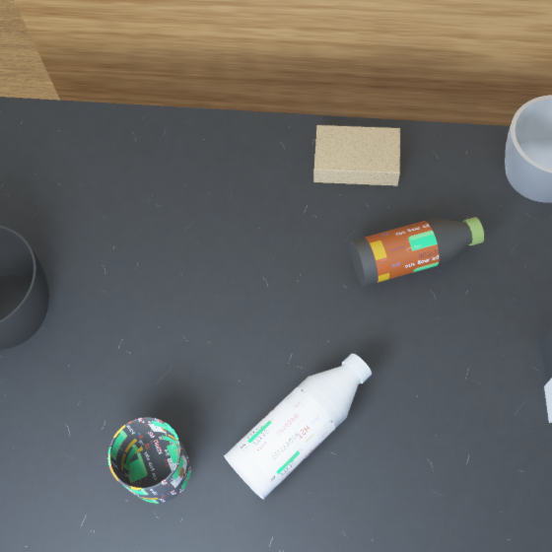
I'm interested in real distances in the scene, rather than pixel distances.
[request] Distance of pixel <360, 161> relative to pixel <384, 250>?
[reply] 13.7 cm
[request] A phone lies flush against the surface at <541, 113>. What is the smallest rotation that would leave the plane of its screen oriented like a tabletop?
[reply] 85 deg
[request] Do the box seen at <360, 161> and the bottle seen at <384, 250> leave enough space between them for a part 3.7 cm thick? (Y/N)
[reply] Y
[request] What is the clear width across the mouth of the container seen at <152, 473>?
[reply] 6.5 cm
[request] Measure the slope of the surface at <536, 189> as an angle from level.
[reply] 81 deg
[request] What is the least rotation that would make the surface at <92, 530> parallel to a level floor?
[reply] 0 deg
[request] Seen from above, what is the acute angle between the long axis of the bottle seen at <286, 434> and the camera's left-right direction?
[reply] 44 deg
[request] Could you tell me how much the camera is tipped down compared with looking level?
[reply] 64 deg
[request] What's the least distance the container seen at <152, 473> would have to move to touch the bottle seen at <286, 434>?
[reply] 3.7 cm
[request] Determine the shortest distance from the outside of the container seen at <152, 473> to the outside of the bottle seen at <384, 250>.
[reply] 26.2 cm
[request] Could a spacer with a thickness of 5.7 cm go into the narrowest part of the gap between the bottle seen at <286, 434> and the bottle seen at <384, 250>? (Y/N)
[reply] Y
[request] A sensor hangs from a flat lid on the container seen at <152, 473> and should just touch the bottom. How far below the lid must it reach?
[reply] 7.4 cm
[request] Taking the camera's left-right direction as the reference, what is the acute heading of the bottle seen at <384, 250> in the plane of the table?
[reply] 16 deg
